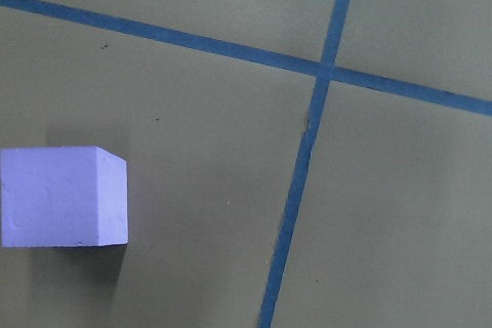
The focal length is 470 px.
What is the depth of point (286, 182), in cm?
33.9
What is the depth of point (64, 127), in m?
0.345
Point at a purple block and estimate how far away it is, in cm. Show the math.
Location: (63, 196)
Edge pixels: (0, 197), (127, 195)
Size in pixels = √((127 − 0)² + (197 − 195)²) = 127 px
True size ≈ 8.2 cm
Distance from the camera = focal length × true size / size in pixels = 470 × 8.2 / 127 = 30.3 cm
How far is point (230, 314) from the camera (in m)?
0.343
